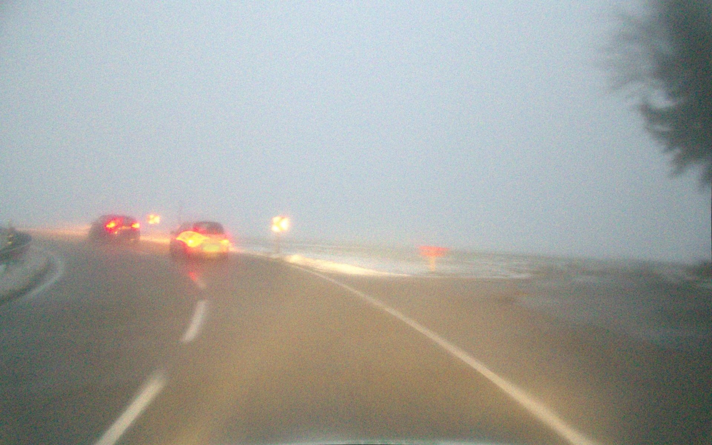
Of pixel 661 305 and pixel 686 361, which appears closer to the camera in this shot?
pixel 686 361

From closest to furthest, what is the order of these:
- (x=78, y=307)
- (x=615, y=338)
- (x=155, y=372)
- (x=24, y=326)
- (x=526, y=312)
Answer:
(x=155, y=372) → (x=615, y=338) → (x=24, y=326) → (x=526, y=312) → (x=78, y=307)

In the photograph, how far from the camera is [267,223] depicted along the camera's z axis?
2491 cm

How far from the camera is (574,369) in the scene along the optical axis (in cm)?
652

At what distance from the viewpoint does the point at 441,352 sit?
24.0ft

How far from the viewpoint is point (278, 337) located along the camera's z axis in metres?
8.32

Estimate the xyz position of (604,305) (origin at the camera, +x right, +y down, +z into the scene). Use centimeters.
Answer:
(484, 164, 1195)

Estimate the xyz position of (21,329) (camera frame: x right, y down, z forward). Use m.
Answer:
(-5.10, 1.57, 8.97)

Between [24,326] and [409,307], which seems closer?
[24,326]

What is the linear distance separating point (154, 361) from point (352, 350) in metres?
2.36

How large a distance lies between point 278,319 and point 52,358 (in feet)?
11.6

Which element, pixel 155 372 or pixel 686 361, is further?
pixel 686 361

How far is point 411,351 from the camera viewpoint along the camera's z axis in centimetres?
733

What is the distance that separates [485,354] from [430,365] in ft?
2.83

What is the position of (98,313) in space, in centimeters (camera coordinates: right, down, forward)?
(-457, 156, 1041)

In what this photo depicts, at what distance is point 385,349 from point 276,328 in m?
2.11

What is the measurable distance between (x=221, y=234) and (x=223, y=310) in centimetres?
1110

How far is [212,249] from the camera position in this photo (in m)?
21.3

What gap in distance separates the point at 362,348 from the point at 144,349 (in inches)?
108

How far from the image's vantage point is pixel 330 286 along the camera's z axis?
48.6ft

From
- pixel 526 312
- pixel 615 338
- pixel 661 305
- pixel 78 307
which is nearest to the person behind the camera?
pixel 615 338

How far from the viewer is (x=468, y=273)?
23.3 metres

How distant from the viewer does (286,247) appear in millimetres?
24875
